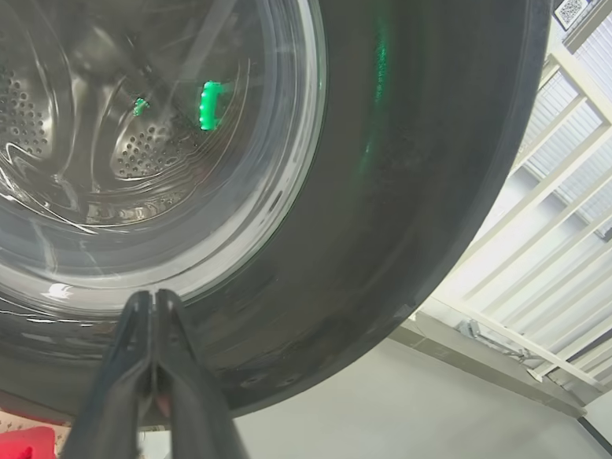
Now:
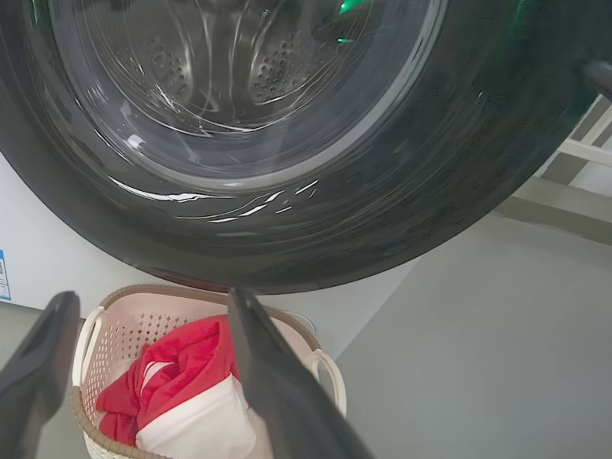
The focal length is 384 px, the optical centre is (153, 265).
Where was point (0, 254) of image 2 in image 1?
out of view
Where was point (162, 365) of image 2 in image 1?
out of view
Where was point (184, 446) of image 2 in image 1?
out of view
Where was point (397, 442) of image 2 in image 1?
out of view
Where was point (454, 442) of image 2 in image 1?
out of view
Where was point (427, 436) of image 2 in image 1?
out of view
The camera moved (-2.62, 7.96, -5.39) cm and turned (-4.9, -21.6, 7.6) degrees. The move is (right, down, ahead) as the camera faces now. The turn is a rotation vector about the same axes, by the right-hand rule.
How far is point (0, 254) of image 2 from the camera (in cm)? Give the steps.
Same point in image 1: out of view, so can't triangulate
Depth ≈ 54.4 cm
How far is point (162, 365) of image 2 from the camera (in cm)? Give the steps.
Same point in image 1: out of view, so can't triangulate
Depth ≈ 50.6 cm
